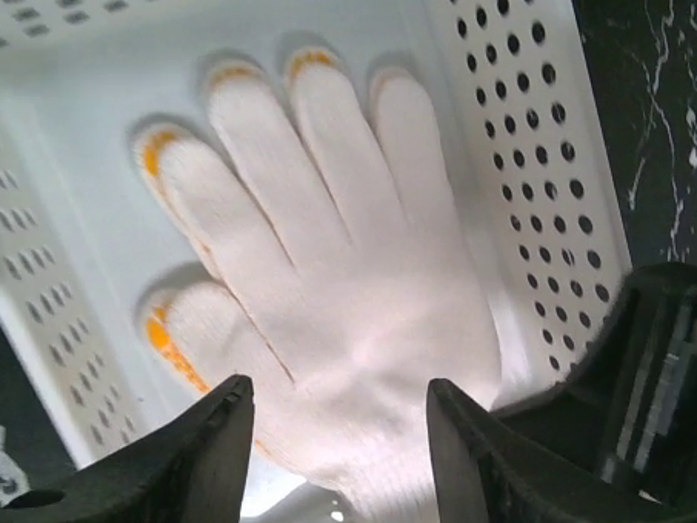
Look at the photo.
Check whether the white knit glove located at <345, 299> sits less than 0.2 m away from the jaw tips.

Yes.

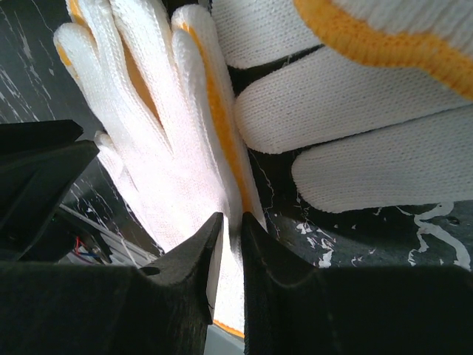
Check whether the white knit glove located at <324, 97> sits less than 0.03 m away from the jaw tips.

No.

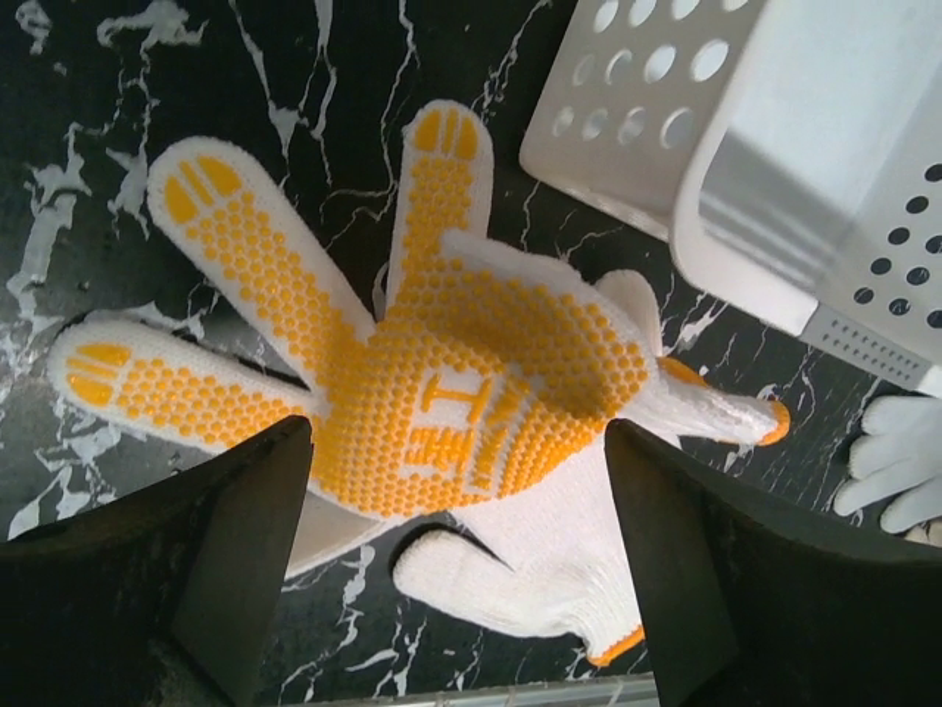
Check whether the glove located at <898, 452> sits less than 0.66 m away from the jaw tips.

Yes.

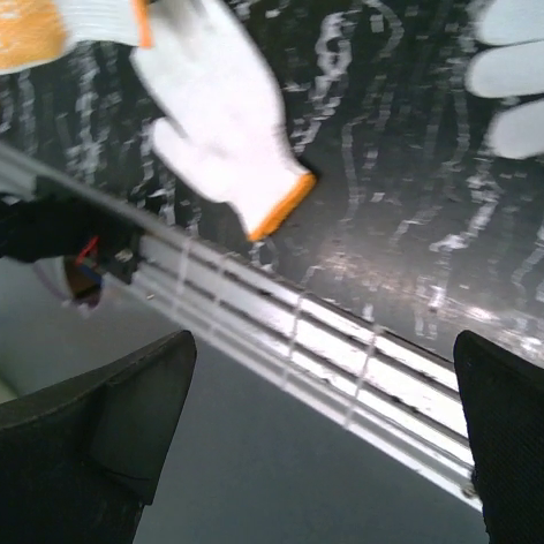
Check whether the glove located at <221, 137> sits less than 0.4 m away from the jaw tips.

Yes.

